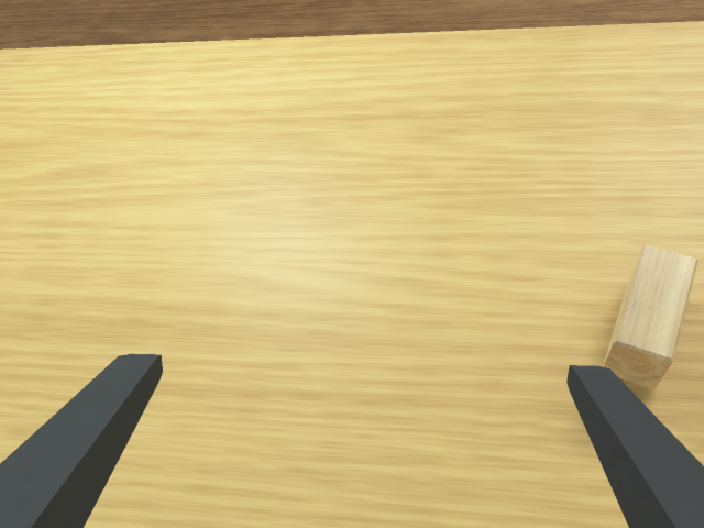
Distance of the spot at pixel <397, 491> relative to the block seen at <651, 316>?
18.0cm
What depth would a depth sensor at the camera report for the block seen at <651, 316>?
35.3cm
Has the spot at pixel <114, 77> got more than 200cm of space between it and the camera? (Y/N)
N
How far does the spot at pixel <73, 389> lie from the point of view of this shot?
45.4cm
